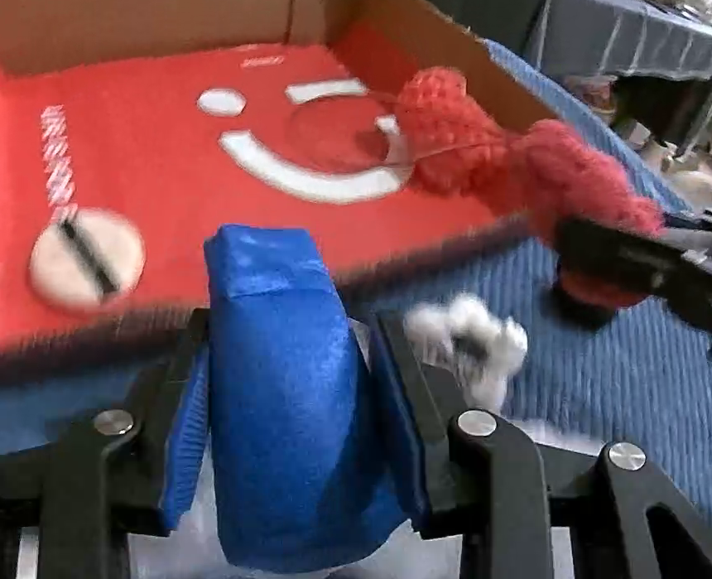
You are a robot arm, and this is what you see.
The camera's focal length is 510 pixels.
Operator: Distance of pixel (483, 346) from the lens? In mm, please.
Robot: Approx. 239 mm.
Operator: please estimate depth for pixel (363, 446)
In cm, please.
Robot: Approx. 10 cm.
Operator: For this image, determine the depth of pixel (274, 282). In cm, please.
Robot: Approx. 11 cm.
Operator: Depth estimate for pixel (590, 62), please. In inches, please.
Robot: Approx. 39 in.
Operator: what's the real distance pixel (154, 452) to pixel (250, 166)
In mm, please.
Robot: Approx. 236 mm.
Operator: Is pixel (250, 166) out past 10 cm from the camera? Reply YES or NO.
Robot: YES.
